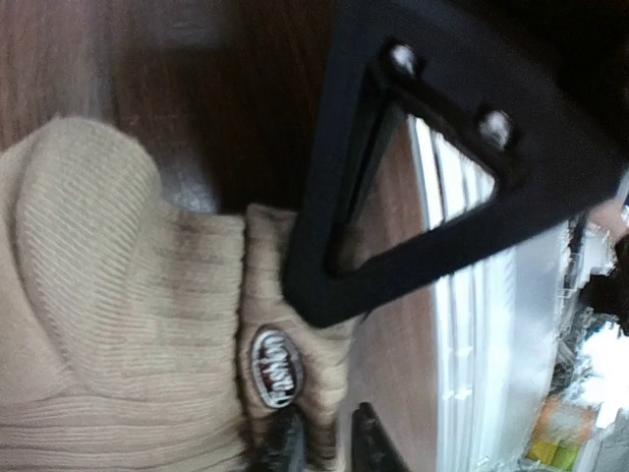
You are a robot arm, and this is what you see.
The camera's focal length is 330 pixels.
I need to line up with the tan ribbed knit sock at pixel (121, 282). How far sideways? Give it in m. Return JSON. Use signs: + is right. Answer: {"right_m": -0.044}
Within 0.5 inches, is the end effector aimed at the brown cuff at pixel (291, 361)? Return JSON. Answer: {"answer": false}
